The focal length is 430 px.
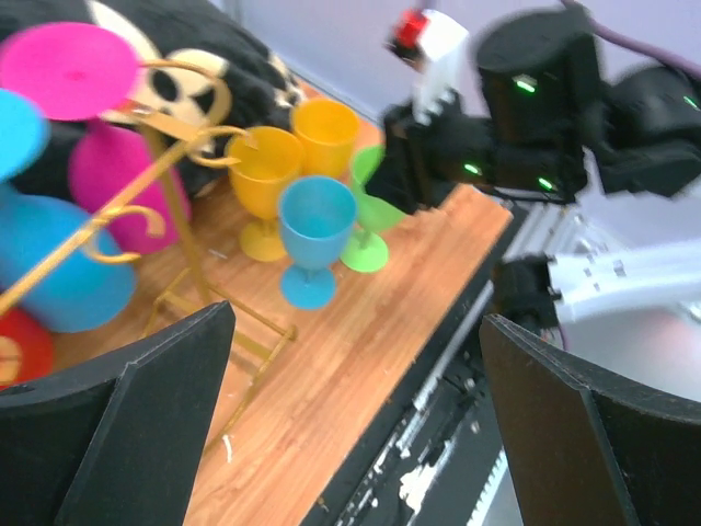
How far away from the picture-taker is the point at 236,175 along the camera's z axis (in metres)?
0.457

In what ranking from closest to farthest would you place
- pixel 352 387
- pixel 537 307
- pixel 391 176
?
pixel 391 176 → pixel 537 307 → pixel 352 387

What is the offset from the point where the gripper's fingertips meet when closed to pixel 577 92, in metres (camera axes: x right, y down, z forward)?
(0.136, -0.125, 0.110)

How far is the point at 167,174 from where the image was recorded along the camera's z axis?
0.926 ft

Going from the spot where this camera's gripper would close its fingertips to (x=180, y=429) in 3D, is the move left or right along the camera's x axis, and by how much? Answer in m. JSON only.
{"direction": "left", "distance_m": 0.045}

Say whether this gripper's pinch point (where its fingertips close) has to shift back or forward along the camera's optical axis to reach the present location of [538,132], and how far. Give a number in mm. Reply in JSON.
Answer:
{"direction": "forward", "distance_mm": 127}

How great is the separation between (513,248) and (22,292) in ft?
2.096

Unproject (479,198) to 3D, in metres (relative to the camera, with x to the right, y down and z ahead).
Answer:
(0.207, -0.115, 0.726)

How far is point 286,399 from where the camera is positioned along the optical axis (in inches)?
19.64

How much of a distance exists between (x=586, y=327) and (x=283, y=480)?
47.0cm

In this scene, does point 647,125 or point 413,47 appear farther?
point 413,47

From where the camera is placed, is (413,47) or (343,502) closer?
(413,47)

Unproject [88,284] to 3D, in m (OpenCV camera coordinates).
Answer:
(-0.191, 0.012, 0.301)

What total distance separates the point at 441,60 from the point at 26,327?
0.352 metres

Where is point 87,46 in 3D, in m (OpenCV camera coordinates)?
(-0.164, -0.133, 0.256)

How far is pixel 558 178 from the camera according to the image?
30.0cm

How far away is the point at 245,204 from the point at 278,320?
0.504 feet

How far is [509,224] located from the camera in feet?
2.338

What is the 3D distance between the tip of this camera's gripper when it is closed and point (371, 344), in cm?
41.2

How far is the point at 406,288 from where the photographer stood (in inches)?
23.90

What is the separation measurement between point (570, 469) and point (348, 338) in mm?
472

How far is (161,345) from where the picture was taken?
0.337 ft

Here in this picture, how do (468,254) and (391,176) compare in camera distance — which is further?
(468,254)

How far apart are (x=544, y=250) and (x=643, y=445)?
68.1 cm

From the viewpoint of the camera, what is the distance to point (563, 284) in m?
0.455

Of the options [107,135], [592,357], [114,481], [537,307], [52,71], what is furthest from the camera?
[592,357]

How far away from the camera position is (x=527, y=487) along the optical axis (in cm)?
10.6
